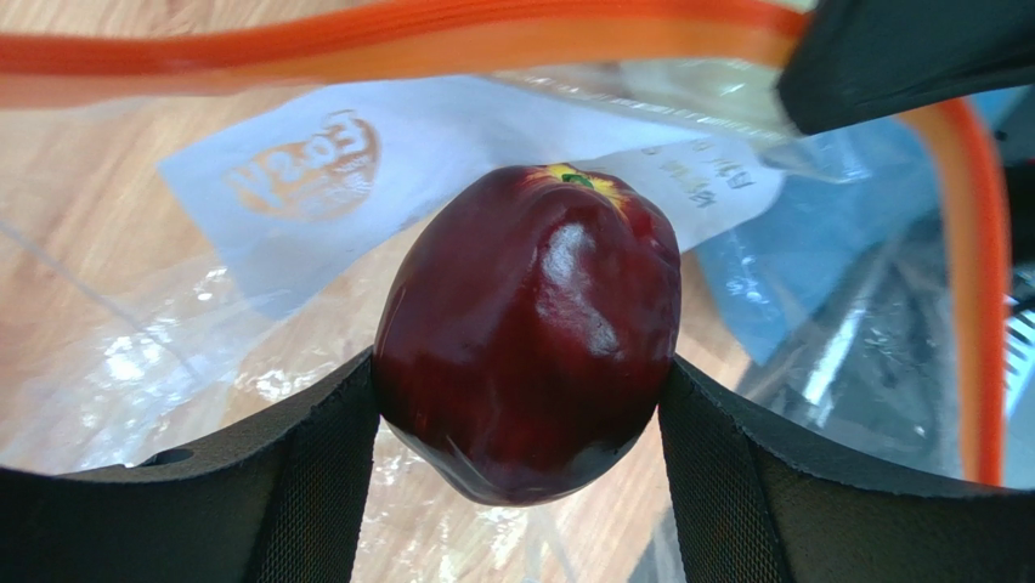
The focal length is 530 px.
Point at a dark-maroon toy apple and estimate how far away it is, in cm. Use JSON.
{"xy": [530, 328], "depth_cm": 10.6}
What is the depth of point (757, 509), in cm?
8.3
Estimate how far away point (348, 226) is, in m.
0.280
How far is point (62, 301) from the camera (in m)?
0.262
